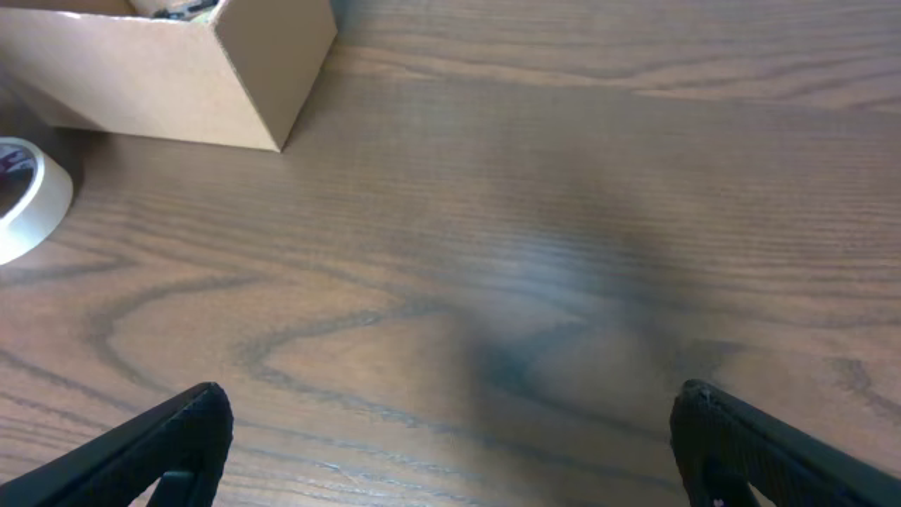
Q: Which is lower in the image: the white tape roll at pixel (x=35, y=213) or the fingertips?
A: The fingertips.
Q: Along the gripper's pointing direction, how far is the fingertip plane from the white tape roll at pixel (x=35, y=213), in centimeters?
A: 19.8 cm.
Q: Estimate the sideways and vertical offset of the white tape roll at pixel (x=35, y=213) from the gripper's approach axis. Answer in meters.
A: Left 0.262 m, down 0.026 m.
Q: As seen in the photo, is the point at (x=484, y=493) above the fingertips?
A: No.
